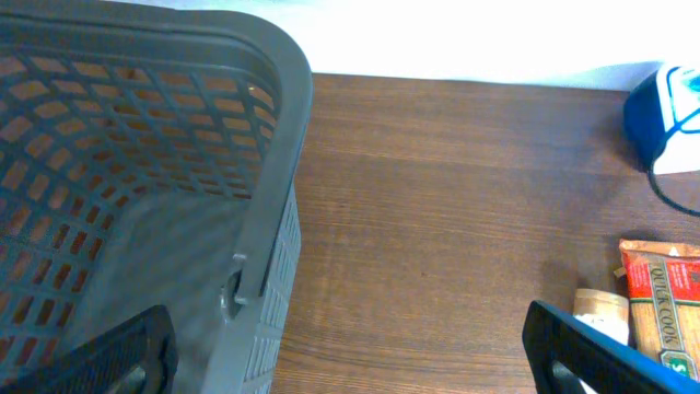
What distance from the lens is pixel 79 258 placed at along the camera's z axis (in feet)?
1.257

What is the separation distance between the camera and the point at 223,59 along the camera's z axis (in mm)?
235

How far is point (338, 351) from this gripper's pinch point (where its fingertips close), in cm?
34.0

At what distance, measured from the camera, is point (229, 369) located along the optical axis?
0.151m

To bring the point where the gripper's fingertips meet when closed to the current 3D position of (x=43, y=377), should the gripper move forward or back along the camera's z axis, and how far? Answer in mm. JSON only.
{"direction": "back", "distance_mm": 32}

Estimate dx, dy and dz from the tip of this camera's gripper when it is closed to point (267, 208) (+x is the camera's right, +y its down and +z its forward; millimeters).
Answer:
(-39, -29, 76)

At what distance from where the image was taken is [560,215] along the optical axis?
0.460m

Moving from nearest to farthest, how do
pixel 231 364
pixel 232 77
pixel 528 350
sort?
1. pixel 528 350
2. pixel 231 364
3. pixel 232 77

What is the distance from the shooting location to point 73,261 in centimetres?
37.7

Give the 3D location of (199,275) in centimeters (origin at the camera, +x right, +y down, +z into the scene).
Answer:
(-17.5, 8.9, 40.8)

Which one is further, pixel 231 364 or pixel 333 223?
pixel 333 223

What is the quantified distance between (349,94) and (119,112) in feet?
1.052

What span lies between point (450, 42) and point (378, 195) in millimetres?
235

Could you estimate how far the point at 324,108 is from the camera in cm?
54.2

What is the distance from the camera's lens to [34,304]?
0.342m

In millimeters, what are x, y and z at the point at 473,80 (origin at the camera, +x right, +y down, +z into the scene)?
(191, -183, 553)

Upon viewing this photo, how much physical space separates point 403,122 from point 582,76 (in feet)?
0.897

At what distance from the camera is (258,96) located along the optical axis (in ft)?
0.903

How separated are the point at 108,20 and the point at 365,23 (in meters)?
0.330

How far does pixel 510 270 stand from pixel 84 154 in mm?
492

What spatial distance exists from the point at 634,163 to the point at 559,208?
5.31 inches

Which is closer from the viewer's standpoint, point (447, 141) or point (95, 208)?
point (95, 208)

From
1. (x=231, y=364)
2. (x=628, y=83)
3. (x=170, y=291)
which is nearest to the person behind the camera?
(x=231, y=364)

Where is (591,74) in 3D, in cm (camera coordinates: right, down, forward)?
(35.2, -18.0, 51.5)

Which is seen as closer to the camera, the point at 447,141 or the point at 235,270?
the point at 235,270

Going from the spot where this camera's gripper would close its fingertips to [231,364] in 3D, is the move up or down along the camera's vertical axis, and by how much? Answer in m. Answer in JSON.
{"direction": "down", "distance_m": 0.038}

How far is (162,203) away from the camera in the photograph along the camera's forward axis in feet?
1.447
